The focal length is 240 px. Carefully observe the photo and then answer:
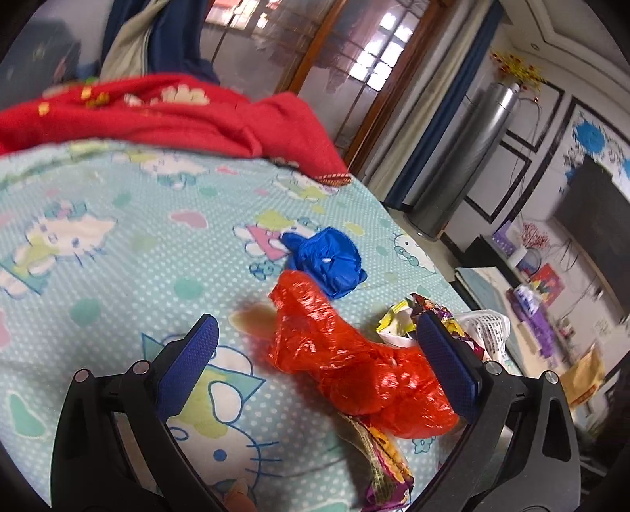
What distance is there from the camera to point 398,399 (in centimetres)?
11.4

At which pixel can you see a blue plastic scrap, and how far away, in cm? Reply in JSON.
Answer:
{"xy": [326, 258], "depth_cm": 21.5}

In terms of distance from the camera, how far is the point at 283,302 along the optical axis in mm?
127

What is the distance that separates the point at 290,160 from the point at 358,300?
0.266 meters

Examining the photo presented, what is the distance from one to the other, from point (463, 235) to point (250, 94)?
7.655 ft

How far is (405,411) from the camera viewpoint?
0.362 ft

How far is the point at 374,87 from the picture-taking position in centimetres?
160.3

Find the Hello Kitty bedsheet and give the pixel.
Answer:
[97, 276]

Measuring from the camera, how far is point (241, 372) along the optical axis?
128 millimetres

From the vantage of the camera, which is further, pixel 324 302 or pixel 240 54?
pixel 240 54

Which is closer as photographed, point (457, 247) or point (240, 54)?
point (240, 54)

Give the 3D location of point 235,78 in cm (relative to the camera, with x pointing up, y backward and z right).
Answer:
(114.4, -120.9, -51.5)

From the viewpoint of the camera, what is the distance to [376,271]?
28.0 cm

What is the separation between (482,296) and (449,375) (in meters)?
0.917

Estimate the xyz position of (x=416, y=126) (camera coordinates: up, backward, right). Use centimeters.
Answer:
(103.3, -163.6, 81.4)

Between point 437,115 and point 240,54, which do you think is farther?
point 437,115

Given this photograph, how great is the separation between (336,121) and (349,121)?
0.126 metres

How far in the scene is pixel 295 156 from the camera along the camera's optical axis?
37.7cm

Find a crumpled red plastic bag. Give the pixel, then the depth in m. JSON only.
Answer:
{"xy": [354, 367], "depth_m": 0.119}

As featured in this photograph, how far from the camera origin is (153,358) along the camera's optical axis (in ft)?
0.344
